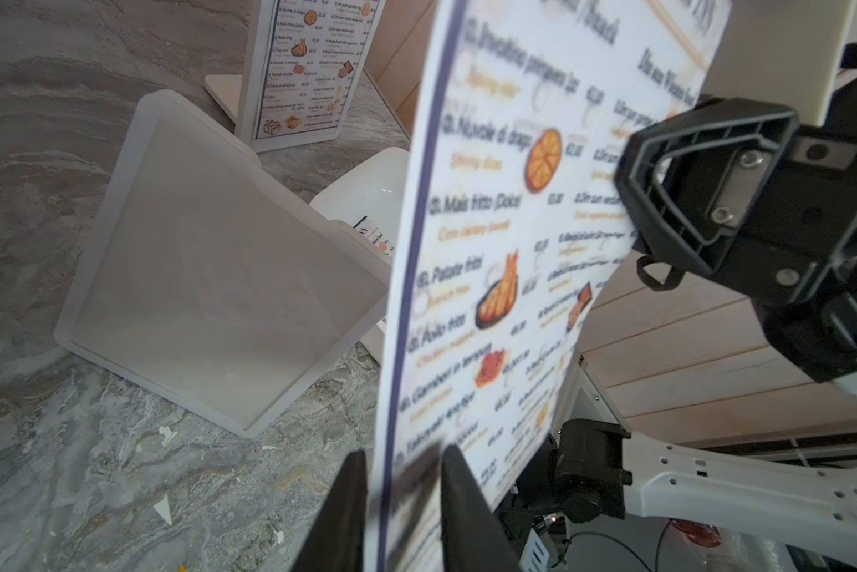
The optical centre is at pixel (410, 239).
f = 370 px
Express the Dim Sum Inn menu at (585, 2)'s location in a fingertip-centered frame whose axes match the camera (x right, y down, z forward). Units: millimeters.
(35, -96, -22)
